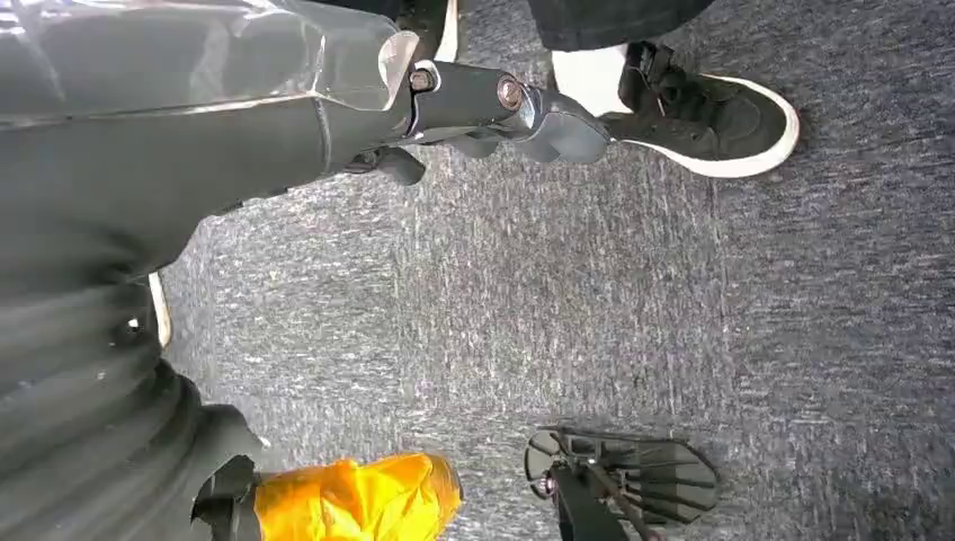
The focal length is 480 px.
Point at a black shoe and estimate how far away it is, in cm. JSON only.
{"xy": [721, 124], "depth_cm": 49.1}
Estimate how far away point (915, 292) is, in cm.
46.6
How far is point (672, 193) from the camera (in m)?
0.576
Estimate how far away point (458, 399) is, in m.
0.718
